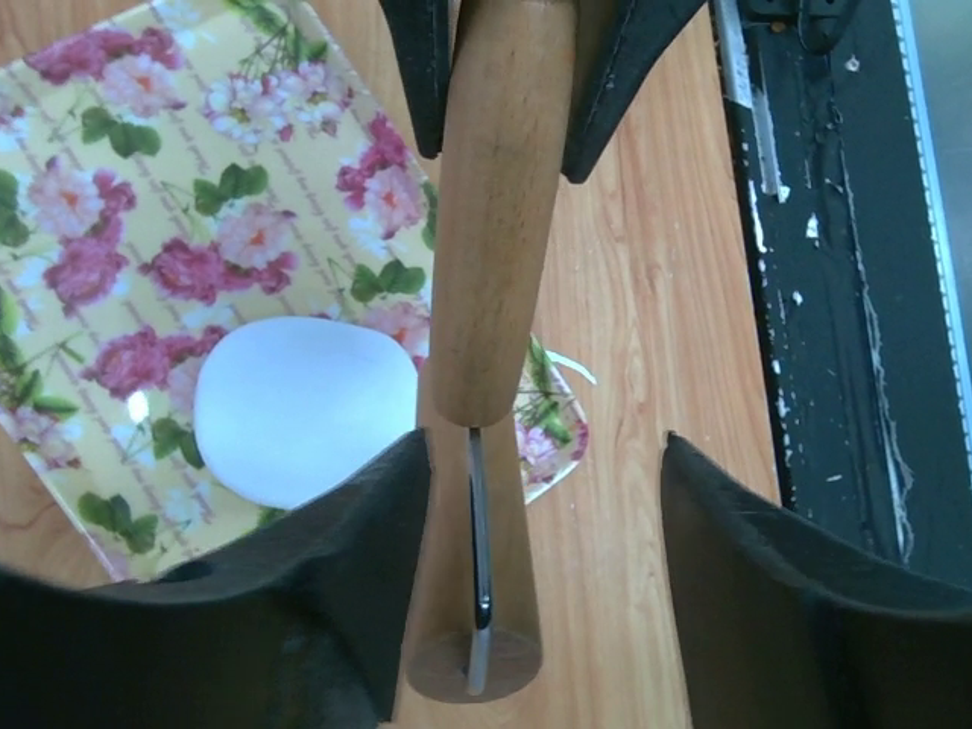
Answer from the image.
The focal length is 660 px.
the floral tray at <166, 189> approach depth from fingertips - 18.1 cm.
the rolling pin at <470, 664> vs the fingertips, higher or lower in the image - Lower.
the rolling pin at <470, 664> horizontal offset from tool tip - Left: 1.5 cm.
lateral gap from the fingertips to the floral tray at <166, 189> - Left: 18.2 cm.
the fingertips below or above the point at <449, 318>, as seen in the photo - Below.
